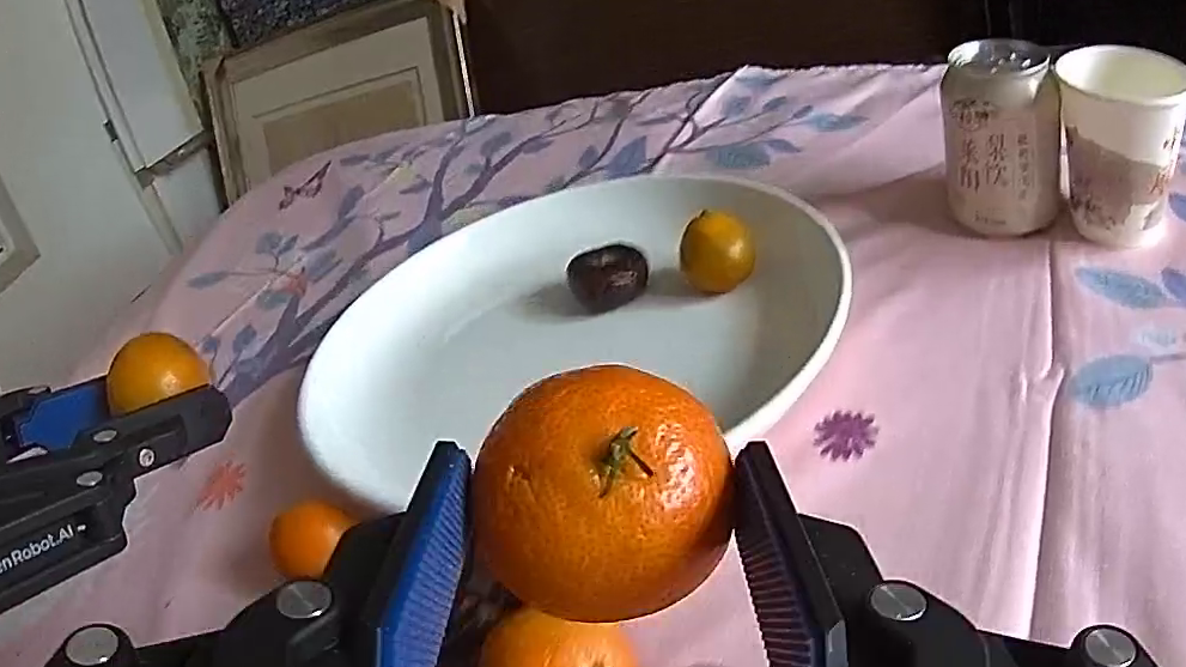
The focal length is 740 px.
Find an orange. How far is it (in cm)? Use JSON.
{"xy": [602, 477], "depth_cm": 10.6}
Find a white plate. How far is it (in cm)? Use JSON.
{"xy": [436, 347], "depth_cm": 38.0}
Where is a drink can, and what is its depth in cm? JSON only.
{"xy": [1002, 94], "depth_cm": 30.4}
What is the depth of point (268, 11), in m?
1.437
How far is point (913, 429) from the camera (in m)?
0.261
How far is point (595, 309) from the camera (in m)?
0.370
